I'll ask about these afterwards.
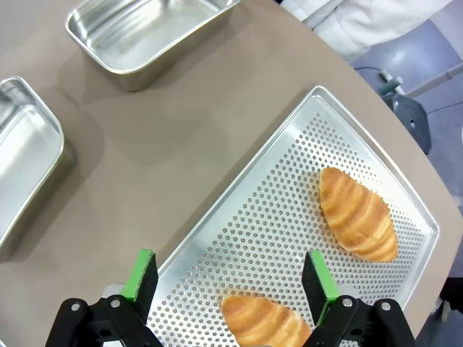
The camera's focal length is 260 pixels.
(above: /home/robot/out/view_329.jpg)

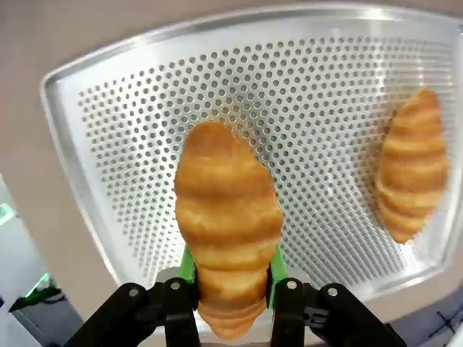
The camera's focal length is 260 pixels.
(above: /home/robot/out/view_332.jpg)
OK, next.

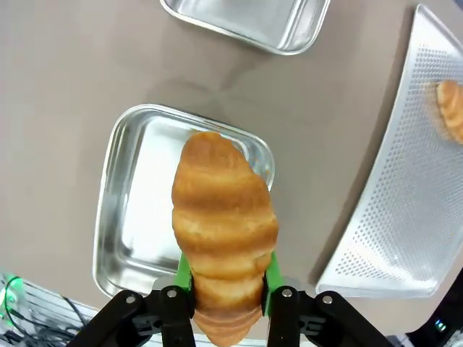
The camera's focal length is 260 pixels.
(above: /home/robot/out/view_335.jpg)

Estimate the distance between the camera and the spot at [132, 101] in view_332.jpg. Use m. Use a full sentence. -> By my estimate, the spot at [132, 101] in view_332.jpg is 0.187m from the camera.
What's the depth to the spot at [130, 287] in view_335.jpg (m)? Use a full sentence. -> The estimated depth of the spot at [130, 287] in view_335.jpg from the camera is 0.233m.
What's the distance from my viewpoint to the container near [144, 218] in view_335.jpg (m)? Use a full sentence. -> The estimated depth of the container near [144, 218] in view_335.jpg from the camera is 0.255m.
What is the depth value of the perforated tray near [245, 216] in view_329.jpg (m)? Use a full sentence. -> The perforated tray near [245, 216] in view_329.jpg lies at roughly 0.269m from the camera.
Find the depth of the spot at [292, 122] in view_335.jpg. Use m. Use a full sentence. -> The z-distance from the camera to the spot at [292, 122] in view_335.jpg is 0.247m.
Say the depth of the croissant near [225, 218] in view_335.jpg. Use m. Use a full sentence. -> From the lens, the croissant near [225, 218] in view_335.jpg is about 0.106m away.
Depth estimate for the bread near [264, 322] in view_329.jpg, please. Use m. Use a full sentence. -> Looking through the camera, the bread near [264, 322] in view_329.jpg is about 0.218m away.
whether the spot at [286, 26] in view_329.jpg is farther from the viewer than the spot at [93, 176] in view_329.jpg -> yep
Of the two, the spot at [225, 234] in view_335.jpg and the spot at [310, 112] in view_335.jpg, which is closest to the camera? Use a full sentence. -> Between the spot at [225, 234] in view_335.jpg and the spot at [310, 112] in view_335.jpg, the lens is nearest to the spot at [225, 234] in view_335.jpg.
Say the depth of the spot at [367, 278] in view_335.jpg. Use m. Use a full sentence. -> The z-distance from the camera to the spot at [367, 278] in view_335.jpg is 0.326m.
